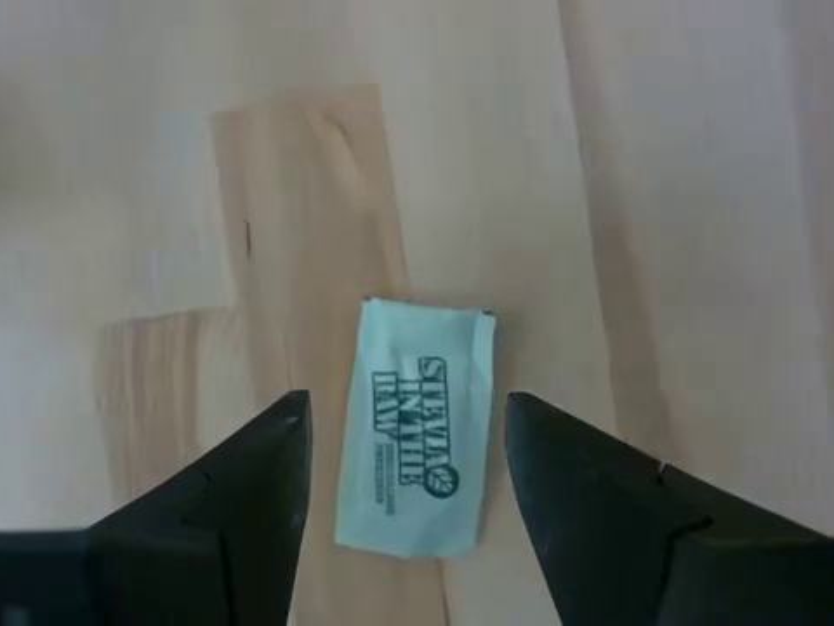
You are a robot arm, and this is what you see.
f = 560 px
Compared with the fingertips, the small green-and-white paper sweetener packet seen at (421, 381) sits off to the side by 0.5 cm to the right.
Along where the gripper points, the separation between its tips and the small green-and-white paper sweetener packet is 2.6 cm.
